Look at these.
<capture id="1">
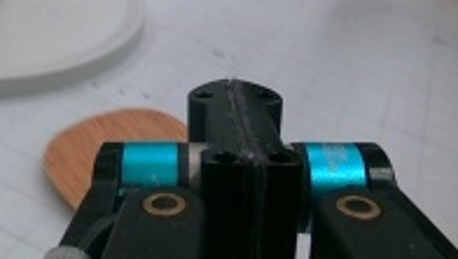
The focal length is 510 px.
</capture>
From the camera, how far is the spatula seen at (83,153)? 22.5 centimetres
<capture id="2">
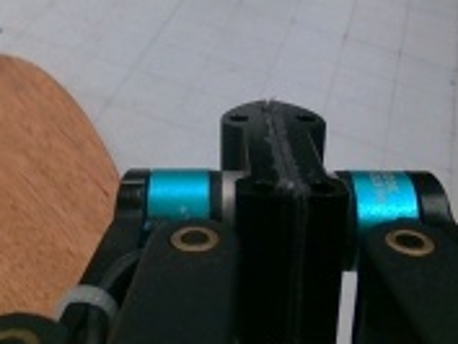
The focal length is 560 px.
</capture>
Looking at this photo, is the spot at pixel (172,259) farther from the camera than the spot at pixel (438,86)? No
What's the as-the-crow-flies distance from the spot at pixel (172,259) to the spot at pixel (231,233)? 0.9 centimetres
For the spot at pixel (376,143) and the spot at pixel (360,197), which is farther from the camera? The spot at pixel (376,143)
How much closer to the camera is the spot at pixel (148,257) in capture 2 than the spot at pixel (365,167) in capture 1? 2.2 centimetres
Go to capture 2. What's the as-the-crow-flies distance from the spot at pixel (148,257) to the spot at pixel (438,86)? 18.9 centimetres
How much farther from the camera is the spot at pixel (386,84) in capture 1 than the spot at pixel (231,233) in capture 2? 28.0 centimetres
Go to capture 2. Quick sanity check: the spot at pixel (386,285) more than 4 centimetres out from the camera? Yes
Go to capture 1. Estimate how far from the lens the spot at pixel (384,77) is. 35.6 centimetres
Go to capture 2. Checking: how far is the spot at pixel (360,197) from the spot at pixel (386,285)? 1.9 centimetres
